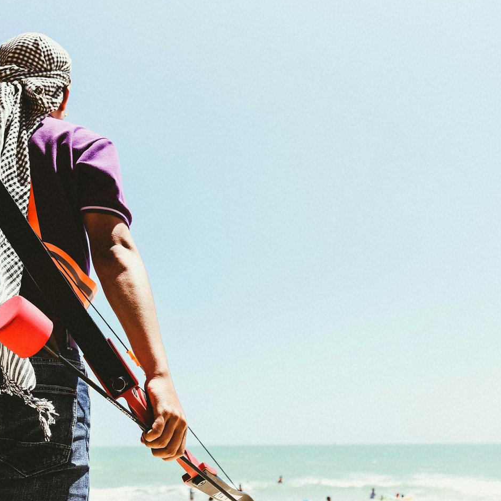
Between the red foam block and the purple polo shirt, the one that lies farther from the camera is the purple polo shirt.
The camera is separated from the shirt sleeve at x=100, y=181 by 1.56 m.
